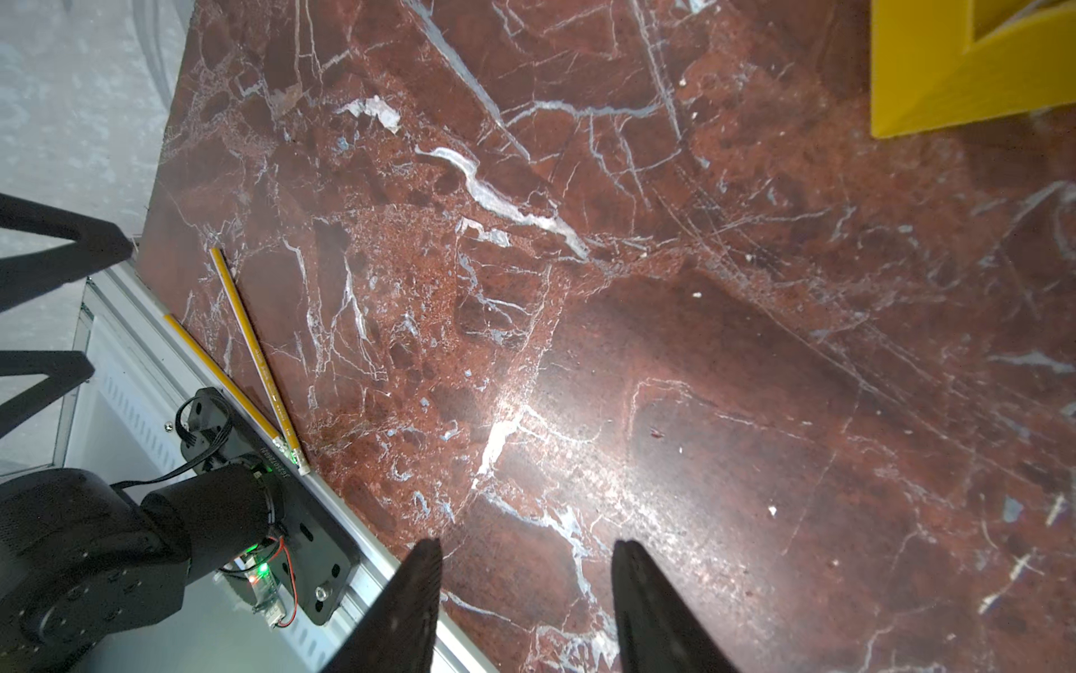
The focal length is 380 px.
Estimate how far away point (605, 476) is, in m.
0.20
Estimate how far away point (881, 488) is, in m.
0.16
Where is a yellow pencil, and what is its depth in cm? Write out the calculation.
Pixel: (218, 256)
Endpoints: (213, 248), (305, 473)
Size in pixels = sqrt((305 - 213)**2 + (473 - 248)**2) = 243 px
Physical size ~ 18.7 cm
Distance = focal length * physical size / size in pixels = 380 * 18.7 / 243 = 29.2 cm
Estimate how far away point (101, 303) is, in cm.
39.3
